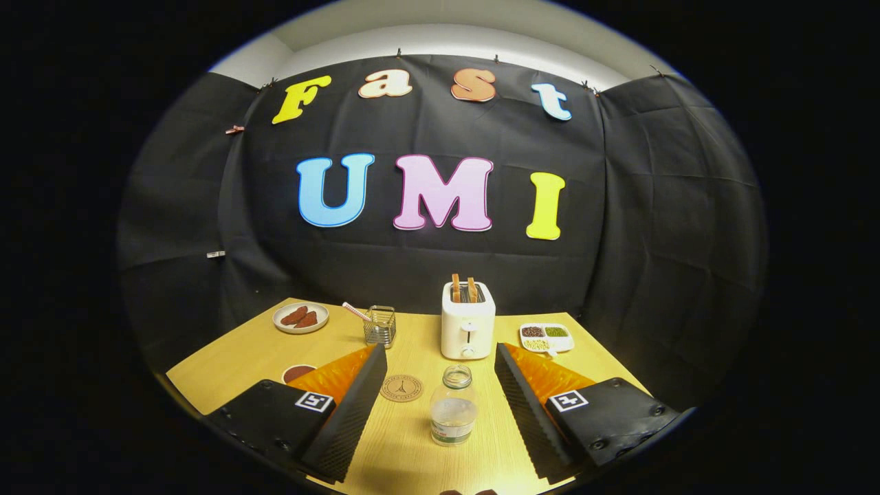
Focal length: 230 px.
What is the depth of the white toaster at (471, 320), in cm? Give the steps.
Real span ≈ 11.8 cm
Edges: (441, 319), (493, 321)
Span in pixels = √((493 − 441)² + (321 − 319)²) = 52 px
Depth = focal length × real span ÷ span in pixels = 230 × 11.8 ÷ 52 = 52.2 cm
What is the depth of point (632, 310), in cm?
71.1
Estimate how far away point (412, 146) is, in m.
0.734
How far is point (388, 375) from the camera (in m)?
0.427
